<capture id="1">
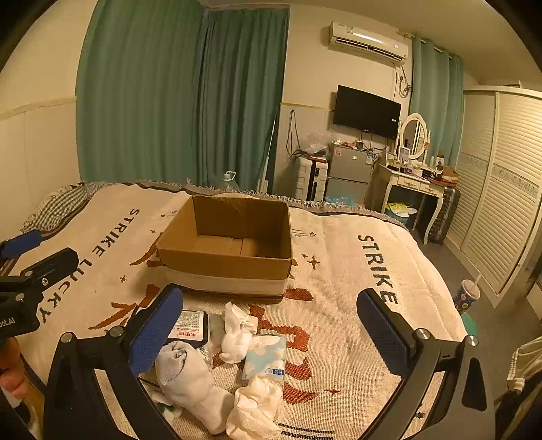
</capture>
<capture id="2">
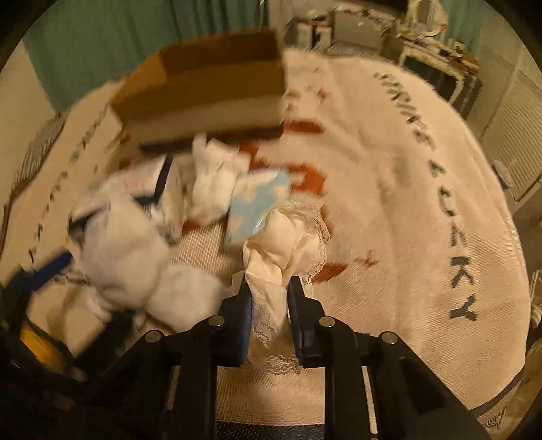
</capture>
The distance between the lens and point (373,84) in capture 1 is 1.6 metres.
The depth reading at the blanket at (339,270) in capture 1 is 0.4 metres.
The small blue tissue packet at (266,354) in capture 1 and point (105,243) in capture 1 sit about 0.5 metres from each other.
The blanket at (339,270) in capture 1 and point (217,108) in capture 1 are 2.2 metres apart.
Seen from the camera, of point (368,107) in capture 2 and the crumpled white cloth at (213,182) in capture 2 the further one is point (368,107) in capture 2.
